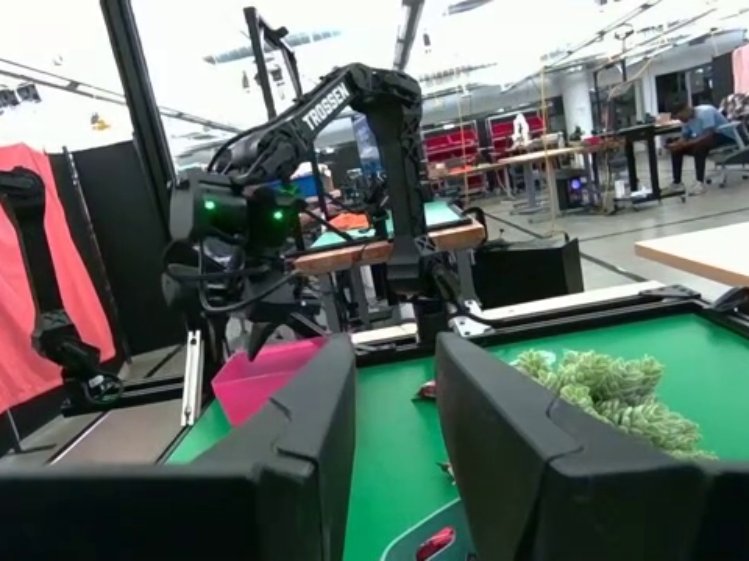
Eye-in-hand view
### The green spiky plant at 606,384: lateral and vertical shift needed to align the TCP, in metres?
right 0.150 m / down 0.114 m

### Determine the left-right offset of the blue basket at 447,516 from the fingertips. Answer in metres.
right 0.058 m

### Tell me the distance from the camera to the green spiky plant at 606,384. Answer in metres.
0.308 m

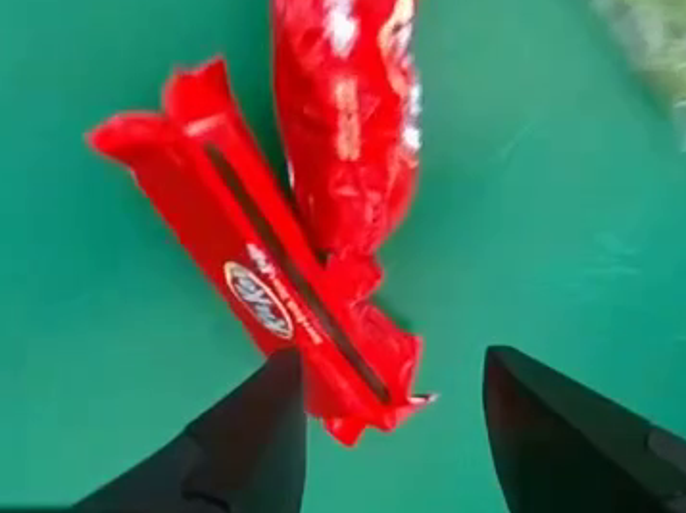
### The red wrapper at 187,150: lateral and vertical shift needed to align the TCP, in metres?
left 0.038 m / up 0.037 m

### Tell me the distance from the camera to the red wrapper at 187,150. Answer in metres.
0.118 m

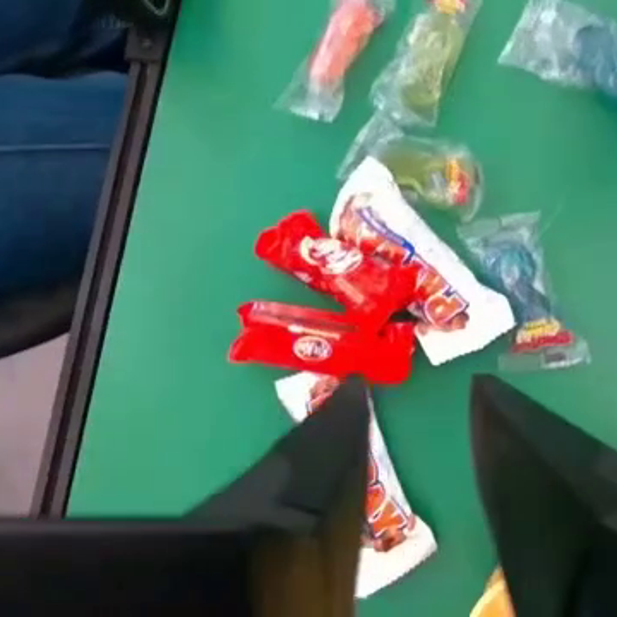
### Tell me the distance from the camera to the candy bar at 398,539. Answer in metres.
0.243 m

